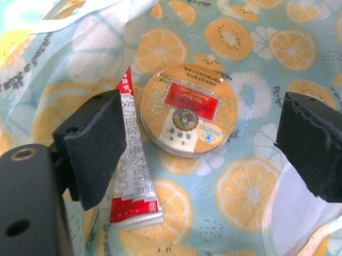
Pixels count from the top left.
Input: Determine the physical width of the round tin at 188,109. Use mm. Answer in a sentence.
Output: From the image, the width of the round tin at 188,109 is estimated at 69 mm.
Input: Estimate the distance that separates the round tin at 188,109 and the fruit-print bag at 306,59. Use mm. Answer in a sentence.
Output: Taking depth into account, the round tin at 188,109 and the fruit-print bag at 306,59 are 143 mm apart.
